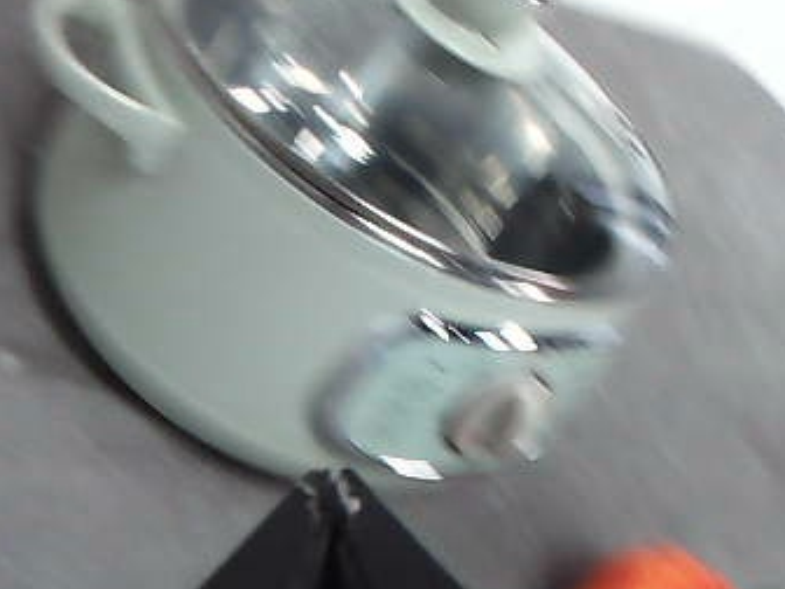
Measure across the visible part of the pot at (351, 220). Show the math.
True span ≈ 26.7 cm
Edge pixels: (38, 188), (662, 188)
Span in pixels = 662 - 38 = 624 px
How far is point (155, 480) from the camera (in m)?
0.401
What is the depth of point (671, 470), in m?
0.557
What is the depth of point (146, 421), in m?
0.419
